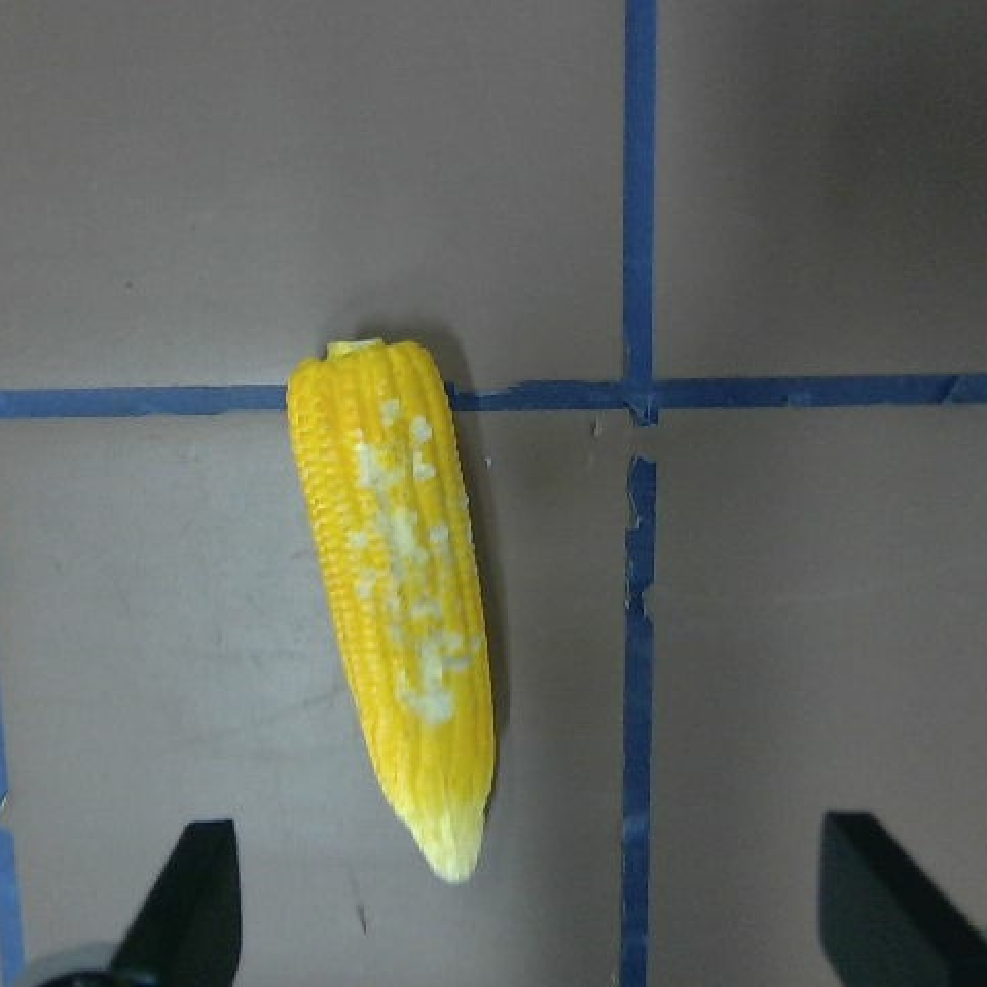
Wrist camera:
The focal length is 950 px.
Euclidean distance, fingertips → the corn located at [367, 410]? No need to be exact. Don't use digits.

One hundred fifty-two millimetres

